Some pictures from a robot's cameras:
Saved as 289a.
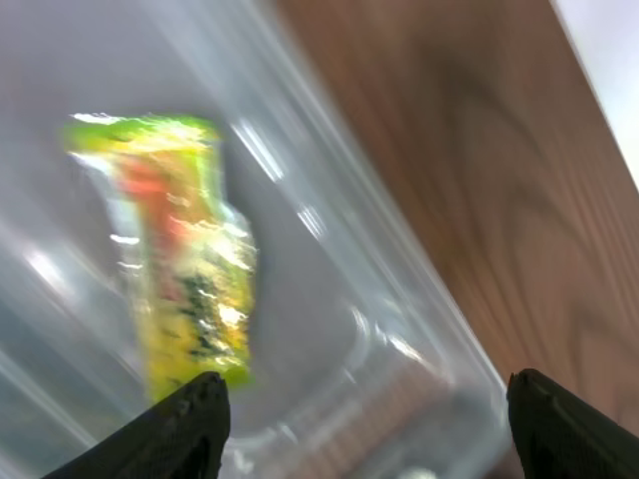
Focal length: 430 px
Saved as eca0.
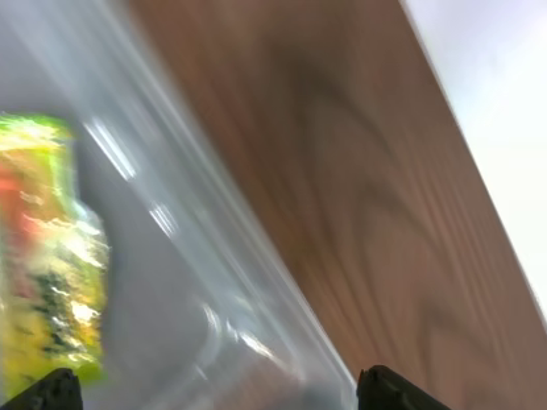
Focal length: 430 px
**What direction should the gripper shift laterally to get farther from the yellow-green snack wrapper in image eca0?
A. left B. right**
B

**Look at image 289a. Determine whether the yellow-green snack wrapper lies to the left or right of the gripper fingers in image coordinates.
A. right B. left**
B

